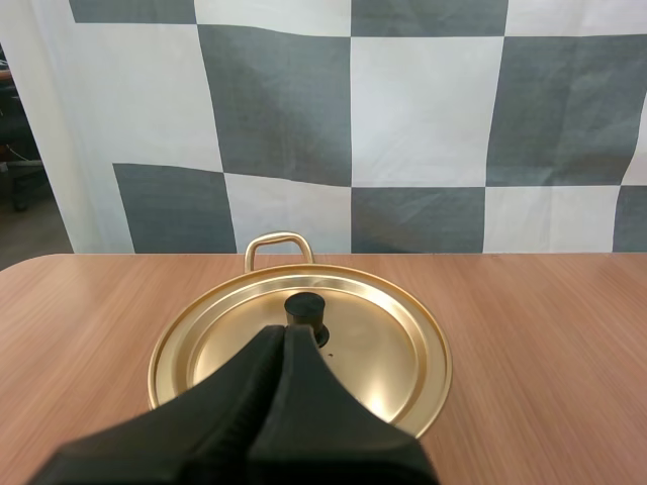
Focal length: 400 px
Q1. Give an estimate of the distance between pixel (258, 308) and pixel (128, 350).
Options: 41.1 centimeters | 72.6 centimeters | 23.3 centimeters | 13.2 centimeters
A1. 13.2 centimeters

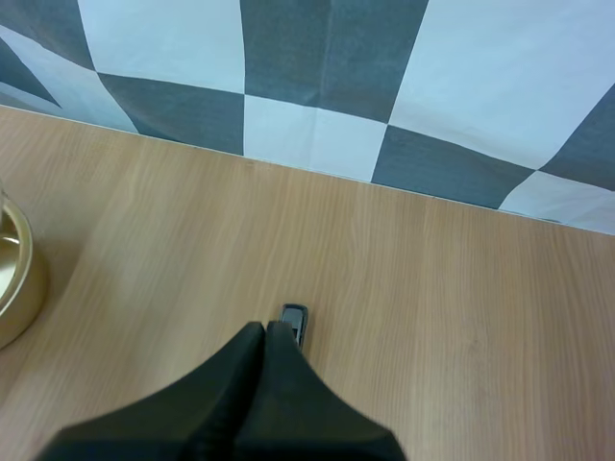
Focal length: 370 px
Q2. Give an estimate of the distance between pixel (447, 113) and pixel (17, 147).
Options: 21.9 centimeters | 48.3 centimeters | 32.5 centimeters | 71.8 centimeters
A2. 48.3 centimeters

